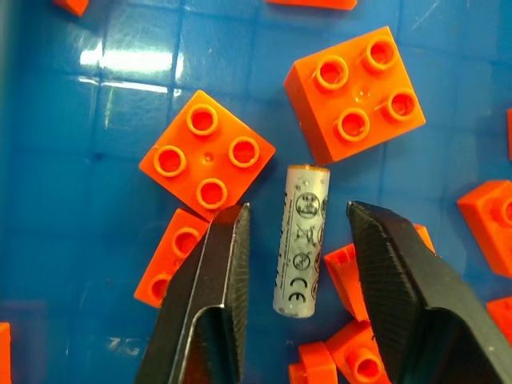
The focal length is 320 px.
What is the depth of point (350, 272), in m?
0.107
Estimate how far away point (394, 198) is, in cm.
12.0
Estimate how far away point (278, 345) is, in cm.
11.5
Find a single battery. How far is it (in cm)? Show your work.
Location: (302, 240)
Edge pixels: (292, 316), (309, 165)
Span in pixels = √((309 − 292)² + (316 − 165)²) = 152 px
Physical span ≈ 4.9 cm
Distance = focal length × physical span / span in pixels = 320 × 4.9 / 152 = 10.3 cm
